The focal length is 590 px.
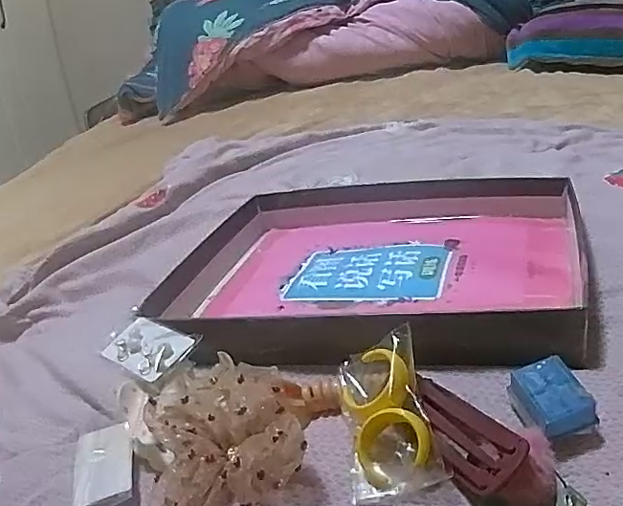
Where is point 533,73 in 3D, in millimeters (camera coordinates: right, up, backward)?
(469, 427, -1224)

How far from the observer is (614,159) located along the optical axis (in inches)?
23.96

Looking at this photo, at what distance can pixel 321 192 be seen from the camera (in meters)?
0.572

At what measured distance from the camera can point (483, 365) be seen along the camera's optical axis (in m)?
0.328

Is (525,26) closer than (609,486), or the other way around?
(609,486)

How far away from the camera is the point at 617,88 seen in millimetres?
1006

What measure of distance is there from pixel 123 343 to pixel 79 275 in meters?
0.246

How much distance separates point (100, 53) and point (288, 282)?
9.174ft

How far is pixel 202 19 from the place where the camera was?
149.9cm

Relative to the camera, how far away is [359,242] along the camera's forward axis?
523 millimetres

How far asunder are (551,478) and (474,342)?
10.7 cm

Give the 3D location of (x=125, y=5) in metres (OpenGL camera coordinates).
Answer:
(-0.954, 1.256, -2.641)

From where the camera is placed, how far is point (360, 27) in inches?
56.61

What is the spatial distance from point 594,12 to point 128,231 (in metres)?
1.120

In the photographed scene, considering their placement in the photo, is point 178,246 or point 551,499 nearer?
point 551,499

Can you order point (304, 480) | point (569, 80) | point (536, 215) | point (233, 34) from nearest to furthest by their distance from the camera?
1. point (304, 480)
2. point (536, 215)
3. point (569, 80)
4. point (233, 34)

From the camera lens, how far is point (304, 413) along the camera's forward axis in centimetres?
32.3

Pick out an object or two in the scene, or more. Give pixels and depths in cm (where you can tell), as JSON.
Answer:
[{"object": "small blue box", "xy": [553, 401], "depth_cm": 26.1}, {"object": "clear bag", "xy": [390, 425]}]
